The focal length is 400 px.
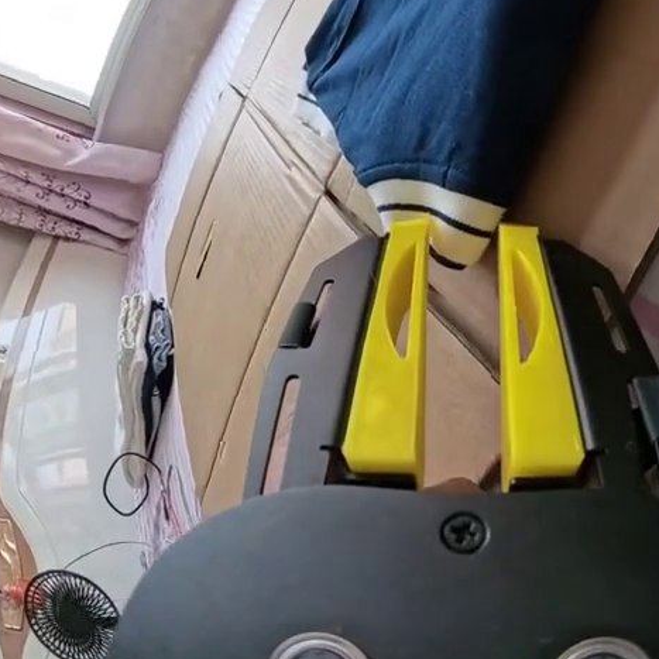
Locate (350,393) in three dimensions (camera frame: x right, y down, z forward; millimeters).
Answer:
(4, 13, 81)

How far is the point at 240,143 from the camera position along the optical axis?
27.17 inches

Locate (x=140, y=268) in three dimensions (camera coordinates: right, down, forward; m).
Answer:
(-0.857, -0.223, 1.725)

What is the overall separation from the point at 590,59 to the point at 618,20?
0.03 metres

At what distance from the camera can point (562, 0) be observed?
12.6 cm

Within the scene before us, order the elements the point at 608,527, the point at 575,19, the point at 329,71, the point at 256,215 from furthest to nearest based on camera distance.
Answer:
the point at 256,215
the point at 329,71
the point at 575,19
the point at 608,527

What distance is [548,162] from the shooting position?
0.577 feet

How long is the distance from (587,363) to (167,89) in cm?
247.6

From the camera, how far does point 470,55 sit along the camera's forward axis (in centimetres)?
16.0

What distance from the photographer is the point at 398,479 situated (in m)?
0.07

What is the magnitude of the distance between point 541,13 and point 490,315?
0.554 ft

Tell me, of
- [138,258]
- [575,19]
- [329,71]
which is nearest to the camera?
[575,19]

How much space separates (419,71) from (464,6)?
4.8cm

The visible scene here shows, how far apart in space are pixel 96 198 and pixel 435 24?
2.23m

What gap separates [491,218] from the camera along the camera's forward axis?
0.18 meters

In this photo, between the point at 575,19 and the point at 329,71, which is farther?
the point at 329,71

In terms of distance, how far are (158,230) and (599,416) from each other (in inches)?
64.22

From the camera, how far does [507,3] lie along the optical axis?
0.14 m

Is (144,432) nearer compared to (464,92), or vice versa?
(464,92)

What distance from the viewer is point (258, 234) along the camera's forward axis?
0.51 metres

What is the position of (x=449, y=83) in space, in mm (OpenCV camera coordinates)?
(58, -129, 176)

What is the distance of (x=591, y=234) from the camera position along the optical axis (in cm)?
15.7

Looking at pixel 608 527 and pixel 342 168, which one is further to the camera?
pixel 342 168
